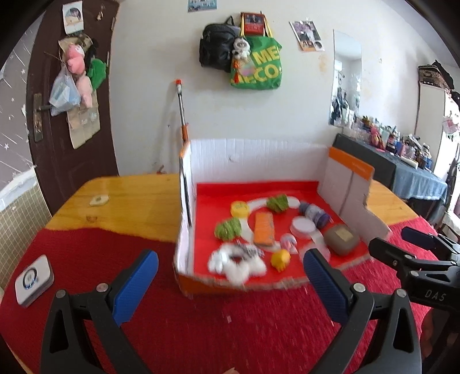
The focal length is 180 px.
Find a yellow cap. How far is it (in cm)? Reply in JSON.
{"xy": [239, 208], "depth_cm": 28.0}
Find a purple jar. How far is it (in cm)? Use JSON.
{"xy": [316, 213], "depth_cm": 25.1}
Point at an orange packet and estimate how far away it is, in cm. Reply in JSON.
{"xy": [264, 229], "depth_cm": 24.5}
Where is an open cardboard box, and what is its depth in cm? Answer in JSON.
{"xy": [253, 161], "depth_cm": 31.3}
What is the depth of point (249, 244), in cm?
22.9
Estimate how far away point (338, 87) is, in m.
0.96
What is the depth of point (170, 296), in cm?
15.9
